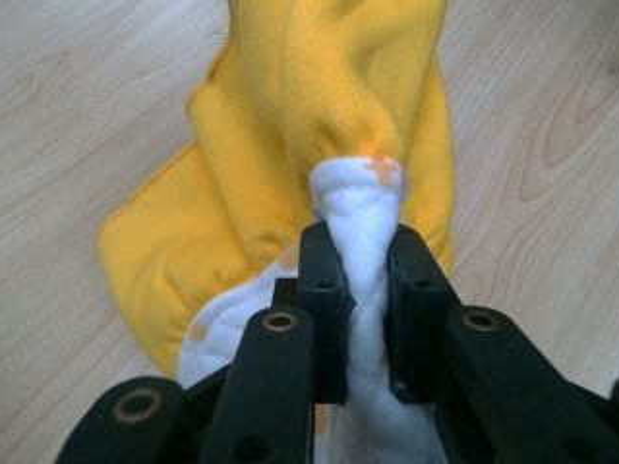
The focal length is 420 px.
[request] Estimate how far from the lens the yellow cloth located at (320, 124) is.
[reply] 9.6 cm, roughly.
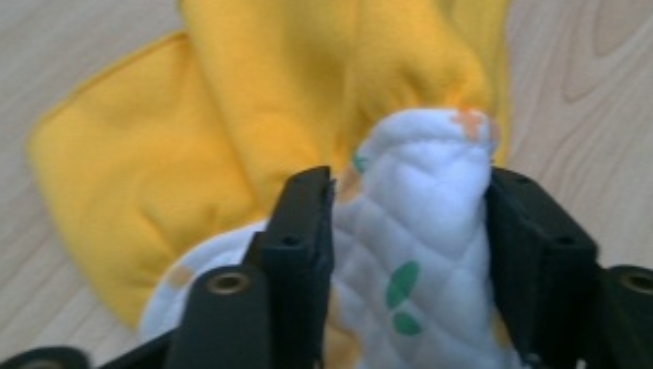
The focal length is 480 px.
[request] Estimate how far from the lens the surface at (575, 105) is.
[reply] 18.6 cm, roughly.
